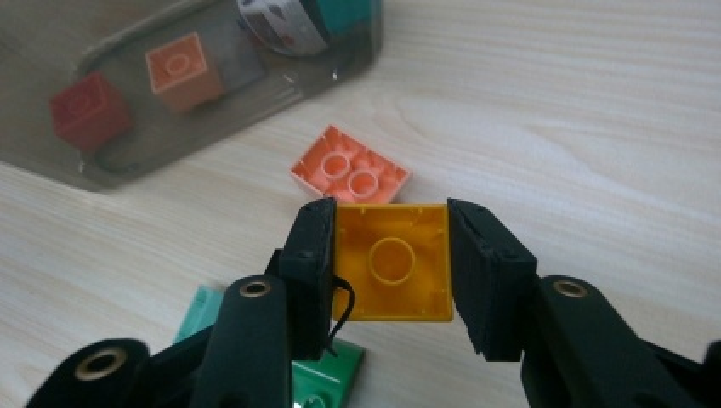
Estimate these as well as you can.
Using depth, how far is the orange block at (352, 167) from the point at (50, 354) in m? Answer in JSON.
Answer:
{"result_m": 0.175}
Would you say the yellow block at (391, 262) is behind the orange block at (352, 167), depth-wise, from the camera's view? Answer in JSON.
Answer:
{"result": false}
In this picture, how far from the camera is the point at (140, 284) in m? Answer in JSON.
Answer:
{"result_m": 0.187}
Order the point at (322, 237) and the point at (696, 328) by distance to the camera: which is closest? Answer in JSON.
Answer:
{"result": "point at (322, 237)"}
